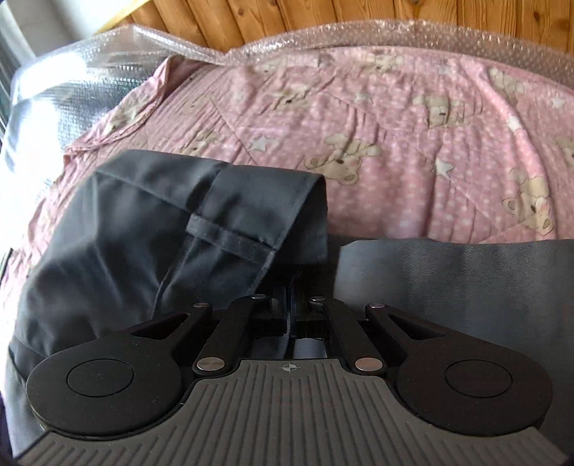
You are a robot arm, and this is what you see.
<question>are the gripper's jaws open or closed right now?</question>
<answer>the gripper is open, with a gap between its two jaws.</answer>
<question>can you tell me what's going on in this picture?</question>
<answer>a black two-jawed gripper is reaching over dark fabric that's spread and folded on a pink sheet with bears and stars, with clear plastic along the edges and wood behind.</answer>
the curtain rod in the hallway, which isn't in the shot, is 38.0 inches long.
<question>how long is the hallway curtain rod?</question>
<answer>38.0 inches</answer>
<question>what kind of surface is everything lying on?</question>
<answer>it's all lying on a soft surface covered with a patterned pink sheet.</answer>
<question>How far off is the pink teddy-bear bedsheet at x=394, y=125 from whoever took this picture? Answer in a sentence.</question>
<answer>It's about 0.202 metres away.</answer>
